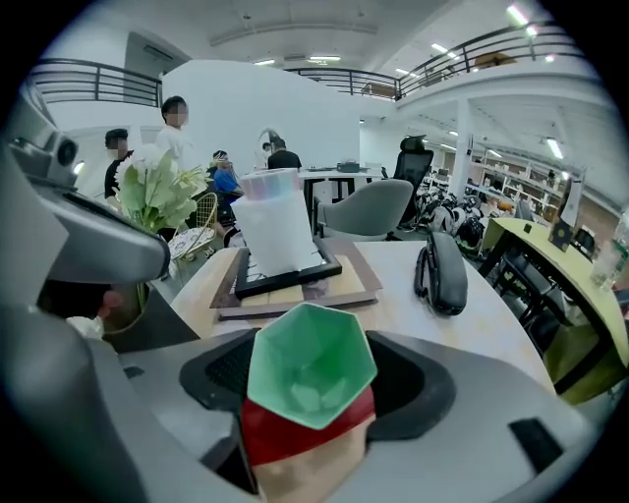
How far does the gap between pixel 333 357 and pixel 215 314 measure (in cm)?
18.4

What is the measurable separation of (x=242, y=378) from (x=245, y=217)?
6.15 inches

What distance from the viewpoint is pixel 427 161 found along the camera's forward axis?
90.6 centimetres

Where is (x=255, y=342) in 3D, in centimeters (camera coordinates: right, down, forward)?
(-4.2, 6.1, 9.3)

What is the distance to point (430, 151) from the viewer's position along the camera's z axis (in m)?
0.861

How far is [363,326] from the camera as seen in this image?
0.174 m

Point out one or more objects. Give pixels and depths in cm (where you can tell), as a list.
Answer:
- green hexagonal cup [314,363]: 12.4 cm
- small red tray [295,432]

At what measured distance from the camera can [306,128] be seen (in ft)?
6.366

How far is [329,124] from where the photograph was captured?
1.961 m

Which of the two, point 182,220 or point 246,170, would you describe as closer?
point 182,220

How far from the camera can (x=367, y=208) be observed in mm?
560

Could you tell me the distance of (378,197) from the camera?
51.7cm

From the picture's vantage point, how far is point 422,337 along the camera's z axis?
0.148m

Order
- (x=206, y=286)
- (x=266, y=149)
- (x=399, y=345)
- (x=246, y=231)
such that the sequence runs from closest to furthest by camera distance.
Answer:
(x=399, y=345), (x=246, y=231), (x=206, y=286), (x=266, y=149)

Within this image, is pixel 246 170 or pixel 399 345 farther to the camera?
pixel 246 170

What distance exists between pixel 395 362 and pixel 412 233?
2.144 metres

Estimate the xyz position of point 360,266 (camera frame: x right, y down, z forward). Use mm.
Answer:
(70, 17, 223)

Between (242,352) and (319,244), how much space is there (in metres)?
0.203
